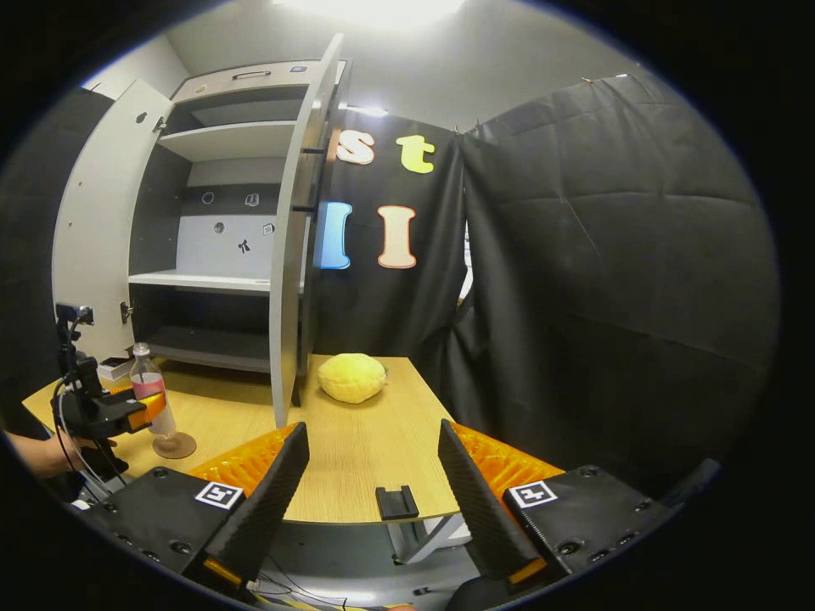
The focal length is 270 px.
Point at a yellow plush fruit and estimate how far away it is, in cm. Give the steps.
Pixel: (351, 374)
Endpoints: (318, 378), (385, 378)
Apparent size = 385 - 318 = 67 px
Real size ≈ 17.9 cm
Depth = focal length · real size / apparent size = 270 · 17.9 / 67 = 72.1 cm
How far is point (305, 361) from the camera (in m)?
0.596
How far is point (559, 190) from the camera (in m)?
0.587
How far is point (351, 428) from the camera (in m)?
0.596
